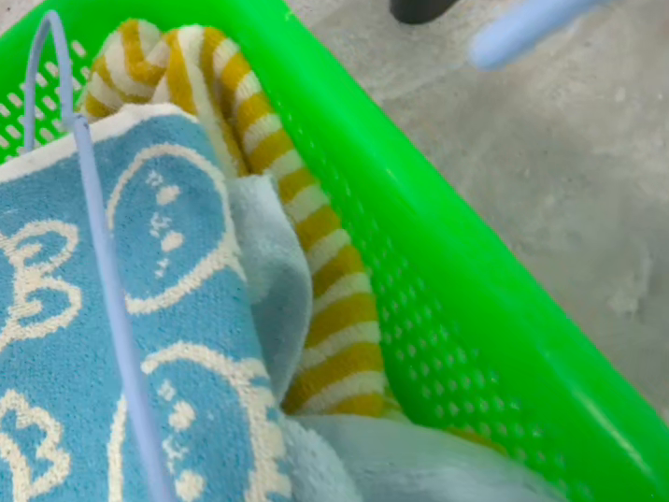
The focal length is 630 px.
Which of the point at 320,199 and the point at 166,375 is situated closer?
the point at 166,375

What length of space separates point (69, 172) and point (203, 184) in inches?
2.40

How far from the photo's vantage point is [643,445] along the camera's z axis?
0.488 feet

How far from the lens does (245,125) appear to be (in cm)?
23.1

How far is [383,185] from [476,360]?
0.159 feet

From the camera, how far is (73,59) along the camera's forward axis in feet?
0.847

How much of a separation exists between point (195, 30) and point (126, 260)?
3.92 inches

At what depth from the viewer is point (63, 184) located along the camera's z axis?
0.647 ft

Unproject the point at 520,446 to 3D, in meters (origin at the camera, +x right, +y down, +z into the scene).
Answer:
(0.041, 0.044, 0.174)

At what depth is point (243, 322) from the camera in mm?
152

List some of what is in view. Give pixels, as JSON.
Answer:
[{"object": "blue wire hanger", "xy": [505, 46]}]

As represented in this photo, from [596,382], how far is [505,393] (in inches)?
0.92

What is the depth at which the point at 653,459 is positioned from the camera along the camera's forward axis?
0.484ft

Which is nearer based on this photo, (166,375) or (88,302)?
(166,375)

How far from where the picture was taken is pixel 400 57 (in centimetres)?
31.8

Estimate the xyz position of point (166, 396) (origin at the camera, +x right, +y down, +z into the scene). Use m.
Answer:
(-0.041, 0.033, 0.147)

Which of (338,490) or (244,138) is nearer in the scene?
(338,490)

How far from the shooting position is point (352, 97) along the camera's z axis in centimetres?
19.4
